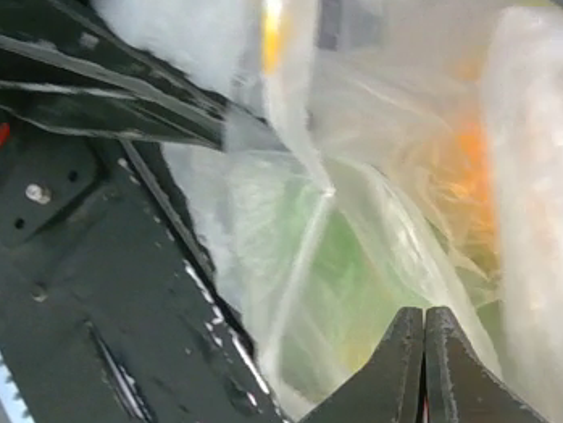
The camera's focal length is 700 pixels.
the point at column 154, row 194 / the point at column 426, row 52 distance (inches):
6.4
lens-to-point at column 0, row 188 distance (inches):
16.6
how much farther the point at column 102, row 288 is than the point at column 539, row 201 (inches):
5.9
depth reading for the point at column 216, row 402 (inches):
13.6
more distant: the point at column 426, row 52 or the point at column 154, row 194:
point at column 154, row 194
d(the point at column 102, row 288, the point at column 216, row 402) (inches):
3.5
